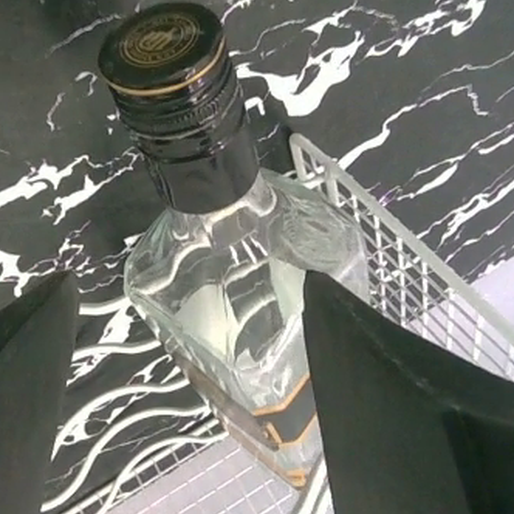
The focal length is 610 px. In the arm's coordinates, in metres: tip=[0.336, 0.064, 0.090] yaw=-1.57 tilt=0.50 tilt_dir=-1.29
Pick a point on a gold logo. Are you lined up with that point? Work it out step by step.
Gold logo: pixel (160, 39)
Spot straight below the gripper: (82, 124)
Offset right in the image ≈ 0.005 m
Offset up in the image ≈ 0.053 m
Image right, in the arm's axes = (cos(yaw), sin(yaw)) = (cos(-1.57), sin(-1.57)) = (0.001, -1.000)
Image up, in the arm's axes = (-sin(yaw), cos(yaw)) = (1.000, 0.001)
Move = offset right * image right + offset up * image up = 0.005 * (0.001, -1.000) + 0.053 * (1.000, 0.001) = (0.053, -0.005) m
New position = tip + move = (0.336, 0.064) + (0.053, -0.005) = (0.389, 0.059) m
Distance to move = sqrt(0.053^2 + (-0.005)^2) = 0.053 m
Lined up (within 0.02 m)? 0.053 >= 0.02, so no
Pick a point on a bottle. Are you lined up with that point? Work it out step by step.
Bottle: pixel (181, 284)
Spot straight below the gripper: (82, 124)
Offset right in the image ≈ 0.007 m
Offset up in the image ≈ -0.024 m
Image right, in the arm's axes = (cos(yaw), sin(yaw)) = (cos(-1.57), sin(-1.57)) = (0.001, -1.000)
Image up, in the arm's axes = (-sin(yaw), cos(yaw)) = (1.000, 0.001)
Move = offset right * image right + offset up * image up = 0.007 * (0.001, -1.000) + (-0.024) * (1.000, 0.001) = (-0.024, -0.007) m
New position = tip + move = (0.336, 0.064) + (-0.024, -0.007) = (0.312, 0.057) m
Distance to move = sqrt((-0.024)^2 + (-0.007)^2) = 0.025 m
Lined up (within 0.02 m)? 0.025 >= 0.02, so no
